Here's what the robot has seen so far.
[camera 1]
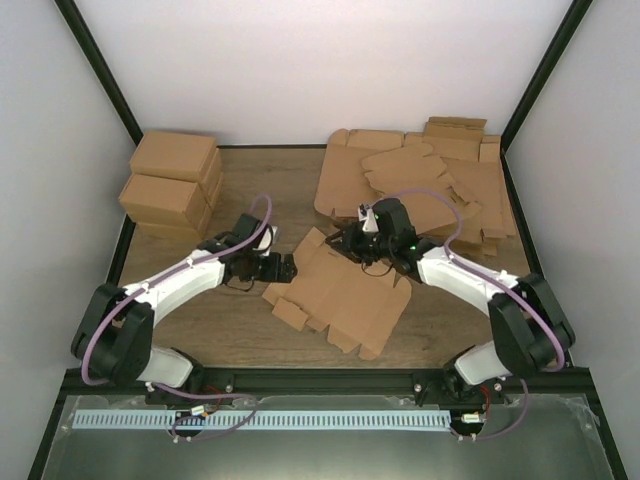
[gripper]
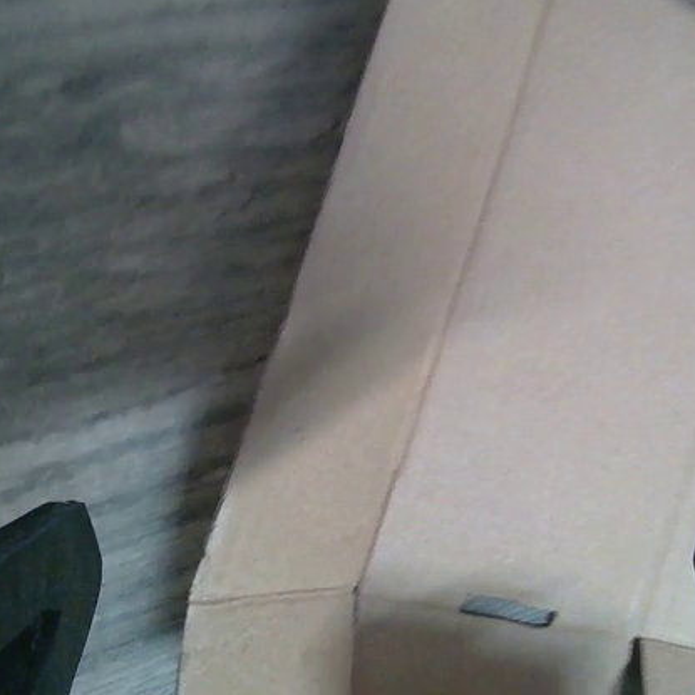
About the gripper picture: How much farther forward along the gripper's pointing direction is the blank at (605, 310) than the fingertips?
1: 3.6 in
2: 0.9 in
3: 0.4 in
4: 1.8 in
1
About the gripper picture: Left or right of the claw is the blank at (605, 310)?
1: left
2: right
2
